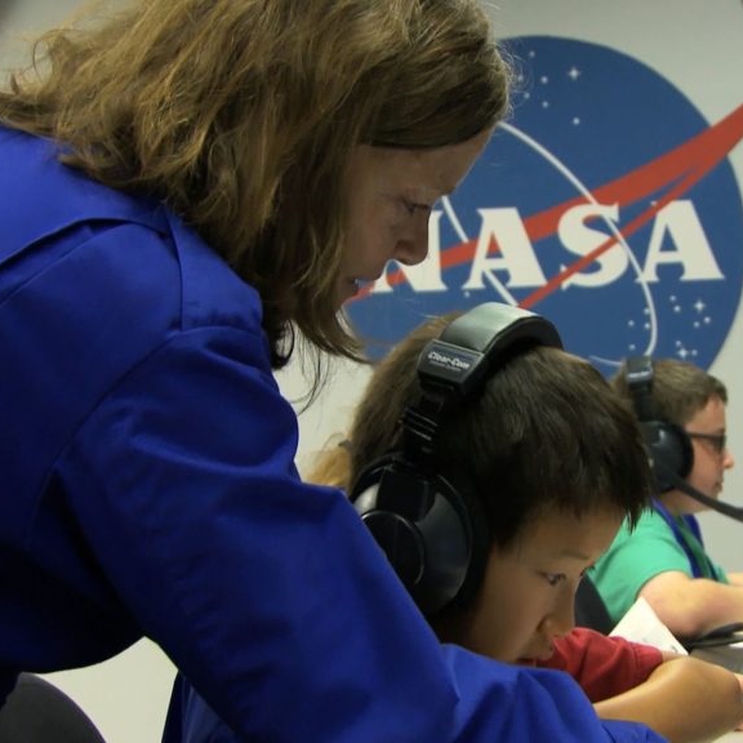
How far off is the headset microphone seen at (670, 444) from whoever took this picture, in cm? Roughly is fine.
Roughly 242 cm.
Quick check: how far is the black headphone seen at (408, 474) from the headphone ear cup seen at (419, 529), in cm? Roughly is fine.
Roughly 4 cm.
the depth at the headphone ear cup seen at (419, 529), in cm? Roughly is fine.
Roughly 137 cm.
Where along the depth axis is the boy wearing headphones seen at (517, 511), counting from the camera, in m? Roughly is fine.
Roughly 1.44 m.
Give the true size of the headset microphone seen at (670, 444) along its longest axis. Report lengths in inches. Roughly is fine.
Roughly 9 in.
